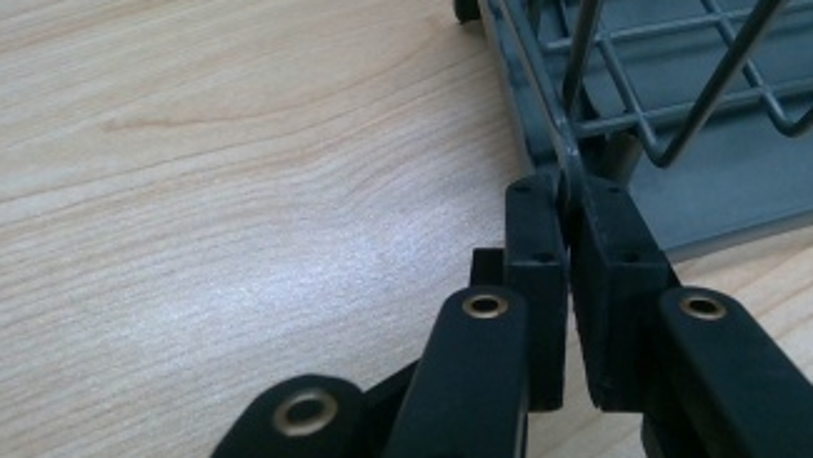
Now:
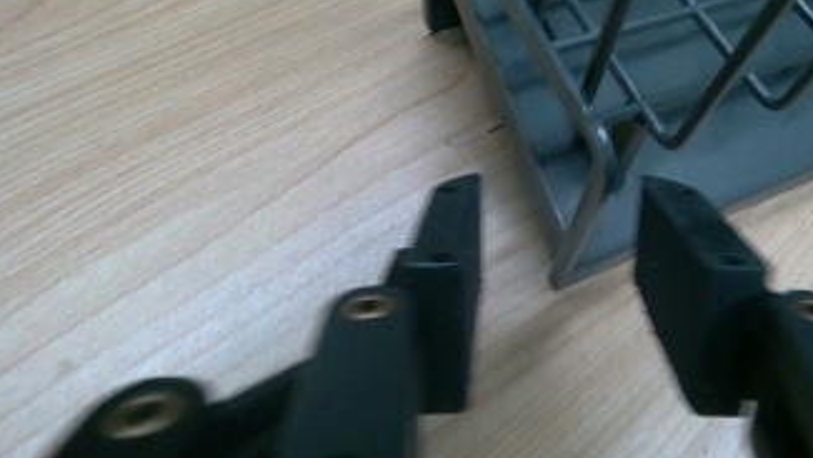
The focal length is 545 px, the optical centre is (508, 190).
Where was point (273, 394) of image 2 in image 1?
on the gripper
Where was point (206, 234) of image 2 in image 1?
hidden
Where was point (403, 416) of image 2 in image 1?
on the gripper
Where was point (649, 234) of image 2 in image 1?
on the gripper
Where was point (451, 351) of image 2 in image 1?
on the gripper
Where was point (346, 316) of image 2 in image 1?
on the gripper
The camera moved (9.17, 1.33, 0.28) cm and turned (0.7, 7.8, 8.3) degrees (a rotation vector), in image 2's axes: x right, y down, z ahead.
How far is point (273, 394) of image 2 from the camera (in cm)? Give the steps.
Match in image 1: it moves with the camera, so can't triangulate
Estimated depth ≈ 6.3 cm
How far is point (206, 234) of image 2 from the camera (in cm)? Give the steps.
Match in image 1: hidden, so can't triangulate
Estimated depth ≈ 13.7 cm
